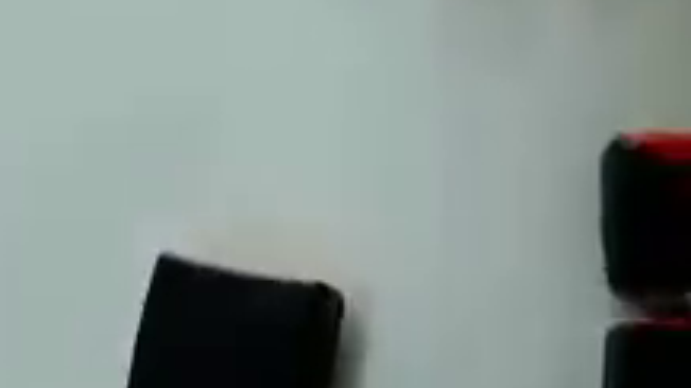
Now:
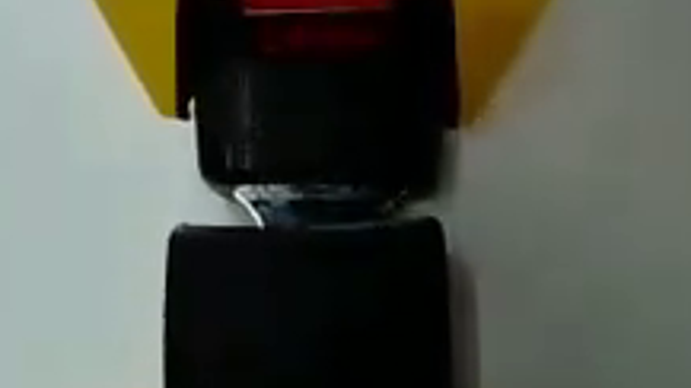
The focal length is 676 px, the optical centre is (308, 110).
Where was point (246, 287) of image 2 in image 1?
[182, 292]
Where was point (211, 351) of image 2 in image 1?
[155, 332]
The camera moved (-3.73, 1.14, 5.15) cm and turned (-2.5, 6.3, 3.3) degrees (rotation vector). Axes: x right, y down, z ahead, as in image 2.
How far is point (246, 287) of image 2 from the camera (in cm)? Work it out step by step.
Same point in image 1: (182, 292)
Lens distortion: too large to triangulate
Depth by eye: about 11.1 cm
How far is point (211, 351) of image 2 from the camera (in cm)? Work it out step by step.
Same point in image 1: (155, 332)
Lens distortion: too large to triangulate
Depth by eye: about 10.8 cm
